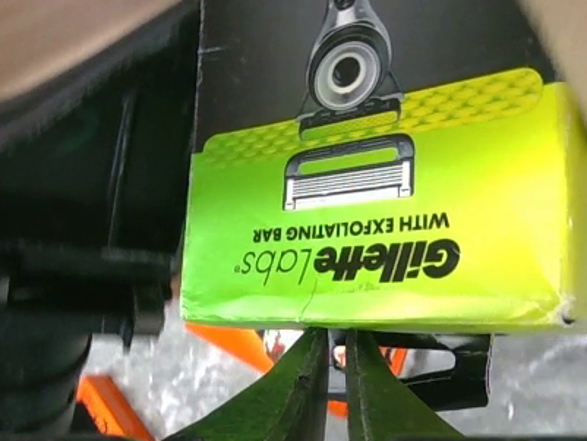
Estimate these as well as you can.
Please tell me the depth of the surface at (119, 97) as seen from the camera. No need to be exact. Answer in a sentence. The surface at (119, 97) is at a depth of 18 cm.
Range to the surface at (545, 176)? No need to be exact. Answer in a sentence. Measured from the camera, the surface at (545, 176) is 10 cm away.
What depth does the camera see the surface at (483, 330) at? No need to be exact. Answer in a sentence. The scene depth at the surface at (483, 330) is 11 cm.
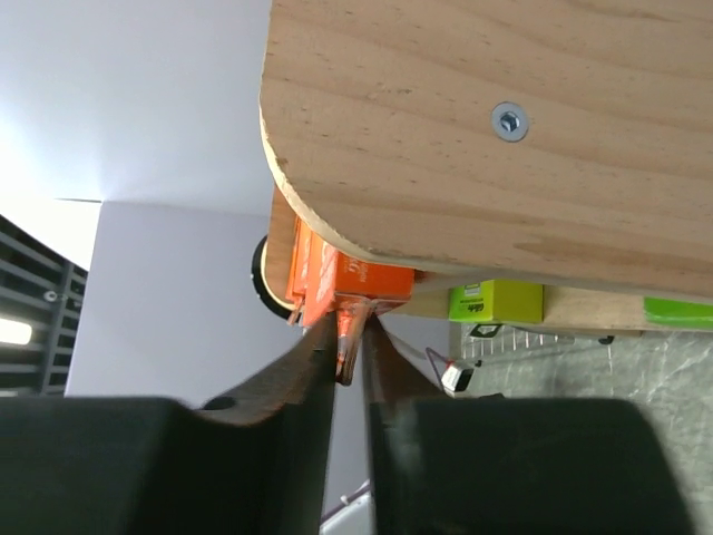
Please tell me the depth of the surface at (178, 36) as seen from the camera. No need to be exact. Answer in a sentence. The surface at (178, 36) is at a depth of 55 cm.
Range to the surface at (144, 201)? No need to be exact. Answer in a sentence. Measured from the camera, the surface at (144, 201) is 99 cm away.
What depth does the camera see the surface at (393, 293) at? No need to be exact. Answer in a sentence. The scene depth at the surface at (393, 293) is 12 cm.
